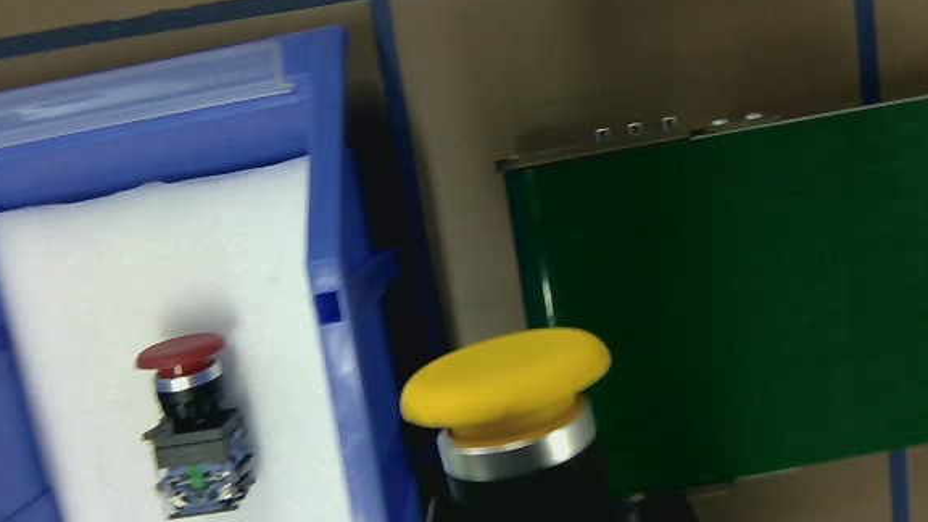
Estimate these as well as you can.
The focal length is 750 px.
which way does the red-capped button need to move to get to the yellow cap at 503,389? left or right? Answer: Right
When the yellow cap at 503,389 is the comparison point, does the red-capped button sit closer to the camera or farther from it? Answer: Farther
